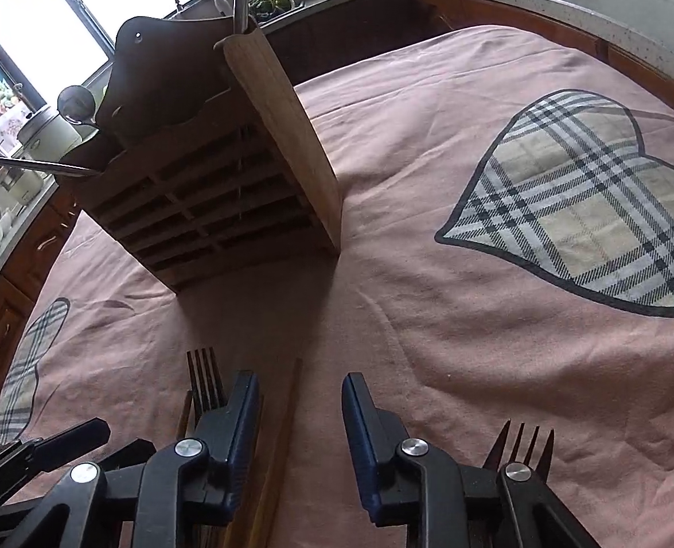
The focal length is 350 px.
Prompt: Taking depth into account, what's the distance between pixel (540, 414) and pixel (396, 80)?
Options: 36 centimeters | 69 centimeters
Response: 36 centimeters

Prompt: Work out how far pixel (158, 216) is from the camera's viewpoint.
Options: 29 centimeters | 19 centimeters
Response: 19 centimeters

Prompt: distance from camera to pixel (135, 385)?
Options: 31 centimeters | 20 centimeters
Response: 20 centimeters

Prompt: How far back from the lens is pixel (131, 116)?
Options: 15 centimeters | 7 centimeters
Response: 15 centimeters

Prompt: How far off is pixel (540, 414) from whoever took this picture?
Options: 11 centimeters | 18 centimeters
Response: 11 centimeters

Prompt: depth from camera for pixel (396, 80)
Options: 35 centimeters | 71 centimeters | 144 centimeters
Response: 35 centimeters

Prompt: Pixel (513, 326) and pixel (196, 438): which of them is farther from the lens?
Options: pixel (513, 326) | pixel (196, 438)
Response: pixel (513, 326)

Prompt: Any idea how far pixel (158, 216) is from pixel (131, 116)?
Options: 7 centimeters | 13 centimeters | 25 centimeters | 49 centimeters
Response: 7 centimeters

